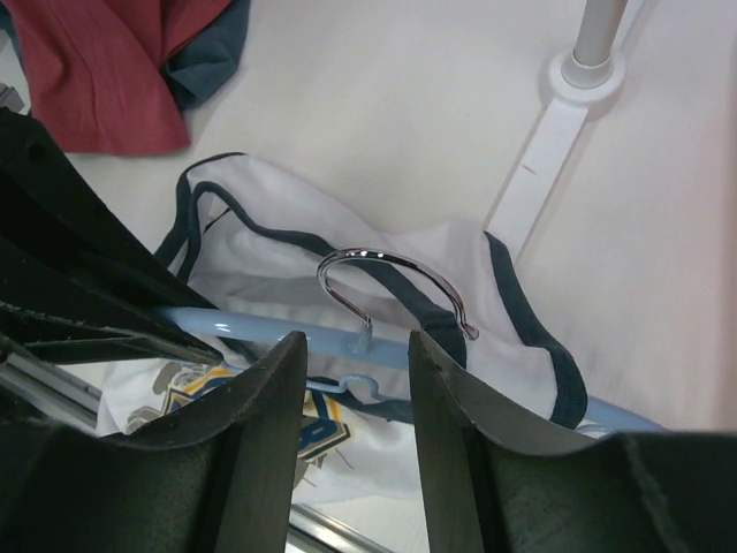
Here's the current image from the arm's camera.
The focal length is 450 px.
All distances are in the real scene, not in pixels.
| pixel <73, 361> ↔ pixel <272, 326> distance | 99 mm. |
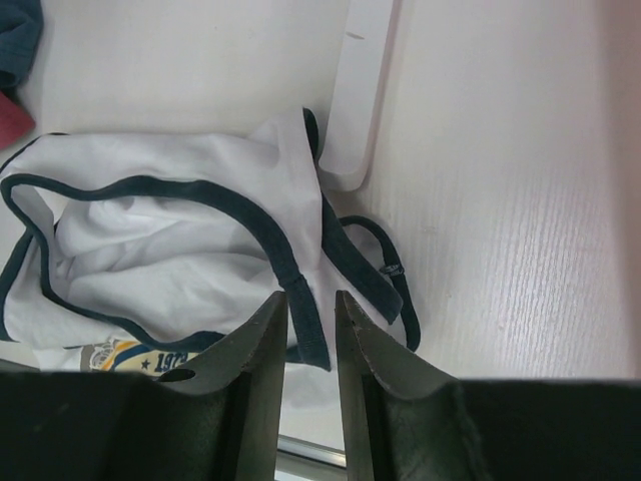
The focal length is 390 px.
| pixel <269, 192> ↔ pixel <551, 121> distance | 179 mm. |
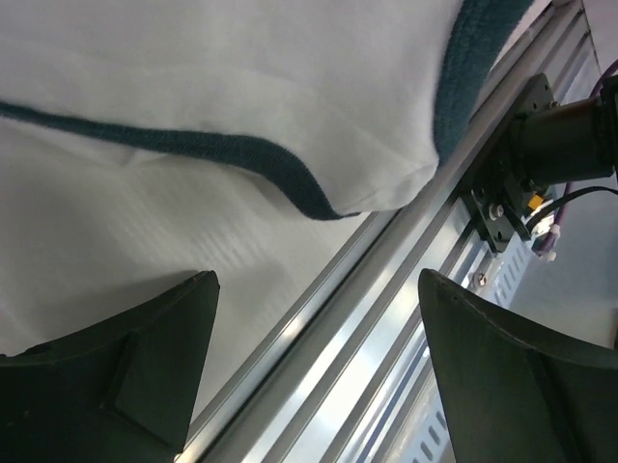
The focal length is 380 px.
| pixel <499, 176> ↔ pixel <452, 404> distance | 235 mm. |
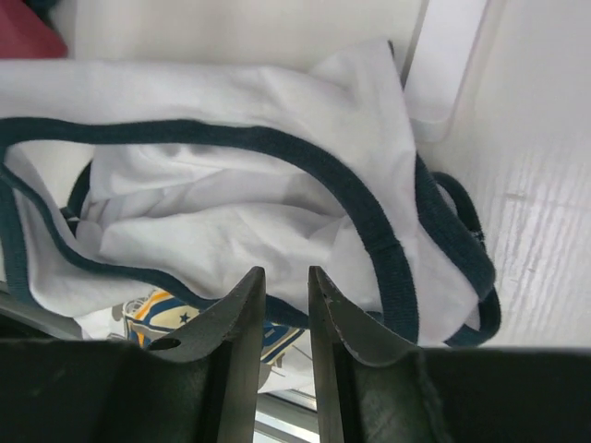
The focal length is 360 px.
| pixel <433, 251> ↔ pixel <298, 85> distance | 118 mm. |
